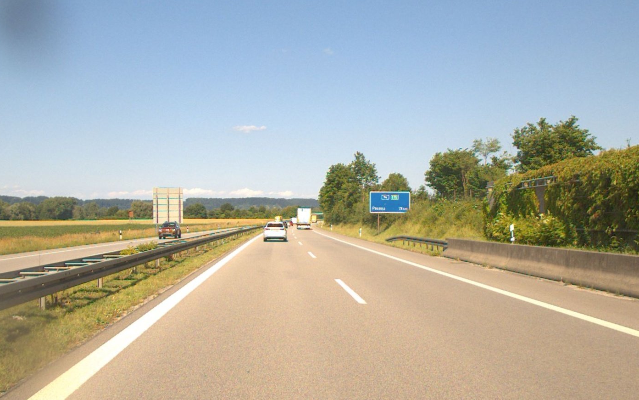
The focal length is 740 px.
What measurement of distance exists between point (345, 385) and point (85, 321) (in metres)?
5.38

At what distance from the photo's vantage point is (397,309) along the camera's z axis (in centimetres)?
1301

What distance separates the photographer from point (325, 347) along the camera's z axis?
903 cm

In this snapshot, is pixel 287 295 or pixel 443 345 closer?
pixel 443 345

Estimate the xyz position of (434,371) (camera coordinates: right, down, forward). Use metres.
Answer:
(1.18, 1.68, 7.66)

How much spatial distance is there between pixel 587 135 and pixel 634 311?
31.7 m

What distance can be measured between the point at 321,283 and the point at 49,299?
7.69 metres

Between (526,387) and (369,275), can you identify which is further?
(369,275)

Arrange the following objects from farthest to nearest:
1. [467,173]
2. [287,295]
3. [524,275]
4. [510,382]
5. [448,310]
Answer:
1. [467,173]
2. [524,275]
3. [287,295]
4. [448,310]
5. [510,382]

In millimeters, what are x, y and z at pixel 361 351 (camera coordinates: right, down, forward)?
(501, 1710, 8766)

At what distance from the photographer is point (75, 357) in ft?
26.4

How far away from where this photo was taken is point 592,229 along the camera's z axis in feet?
78.8

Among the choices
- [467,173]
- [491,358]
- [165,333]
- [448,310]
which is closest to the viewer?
[491,358]

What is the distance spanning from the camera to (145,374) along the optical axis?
717 centimetres

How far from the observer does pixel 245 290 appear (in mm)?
16181

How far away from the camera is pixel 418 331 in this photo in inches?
406

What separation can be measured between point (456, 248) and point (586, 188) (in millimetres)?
10688

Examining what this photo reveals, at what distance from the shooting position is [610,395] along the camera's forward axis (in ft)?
22.1

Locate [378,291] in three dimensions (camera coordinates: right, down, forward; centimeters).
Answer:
(128, 192, 1619)

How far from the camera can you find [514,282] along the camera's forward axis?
19659 millimetres

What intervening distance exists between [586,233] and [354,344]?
16.5 metres

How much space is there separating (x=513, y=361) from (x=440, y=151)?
195 ft

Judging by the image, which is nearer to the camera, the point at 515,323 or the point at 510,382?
the point at 510,382
